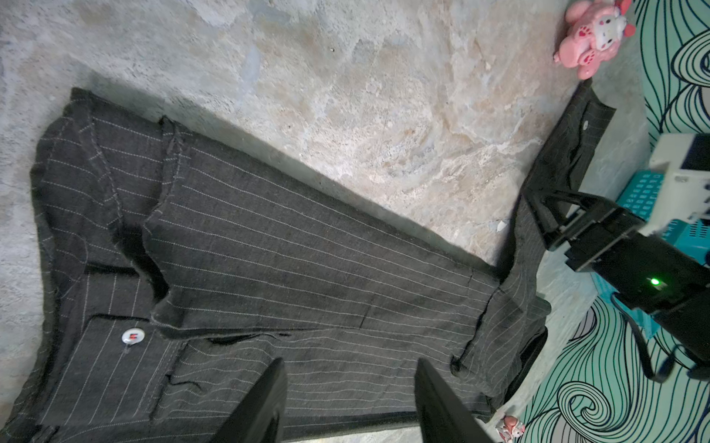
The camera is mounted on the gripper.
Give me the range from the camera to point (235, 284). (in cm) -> 18.5 cm
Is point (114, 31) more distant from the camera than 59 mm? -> yes
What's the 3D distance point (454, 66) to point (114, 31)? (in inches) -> 9.5 in
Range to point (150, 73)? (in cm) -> 13.8 cm
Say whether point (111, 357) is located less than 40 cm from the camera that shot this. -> yes
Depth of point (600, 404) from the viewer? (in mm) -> 629 mm
